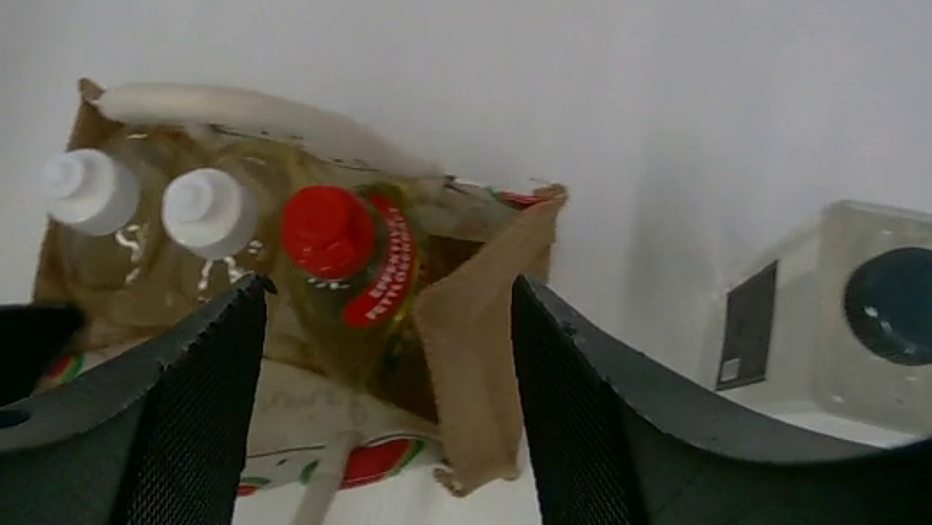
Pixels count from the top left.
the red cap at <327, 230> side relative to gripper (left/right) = Left
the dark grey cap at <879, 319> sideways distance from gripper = Right 0.149 meters
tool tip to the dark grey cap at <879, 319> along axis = 0.023 meters
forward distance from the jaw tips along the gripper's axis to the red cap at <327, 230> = 0.049 meters
